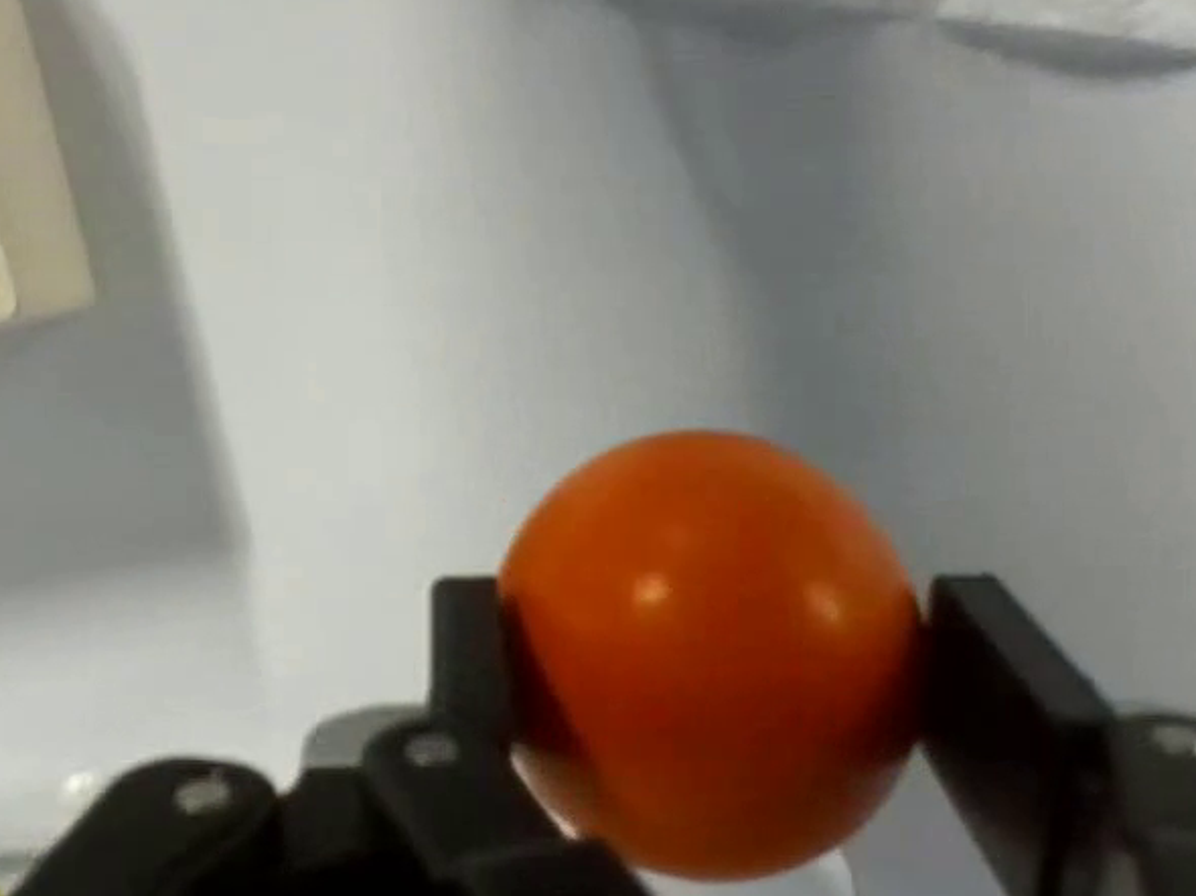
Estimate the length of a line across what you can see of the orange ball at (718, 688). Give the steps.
Real span ≈ 4.8 cm
Opposite edges: (691, 433), (739, 876)
Span in the image = √((739 - 691)² + (876 - 433)²) = 446 px
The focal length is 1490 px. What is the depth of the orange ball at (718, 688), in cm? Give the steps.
Distance = focal length × real span / span in the image = 1490 × 4.8 / 446 = 16.0 cm
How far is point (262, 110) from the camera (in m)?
0.393
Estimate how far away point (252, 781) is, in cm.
12.0
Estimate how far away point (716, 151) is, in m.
0.385
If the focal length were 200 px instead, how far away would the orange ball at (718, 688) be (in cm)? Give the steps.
Distance = focal length × real span / span in the image = 200 × 4.8 / 446 = 2.2 cm
